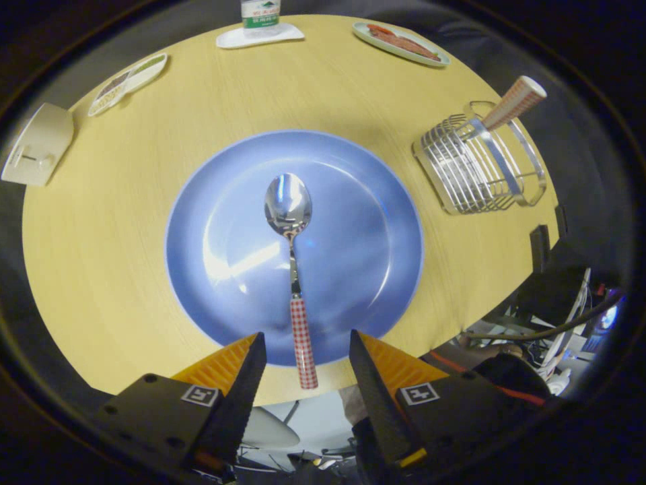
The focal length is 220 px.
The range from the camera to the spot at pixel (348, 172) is 0.172 m.
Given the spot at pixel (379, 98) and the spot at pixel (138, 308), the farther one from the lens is the spot at pixel (379, 98).
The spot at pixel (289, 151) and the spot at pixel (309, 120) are 0.053 m apart.
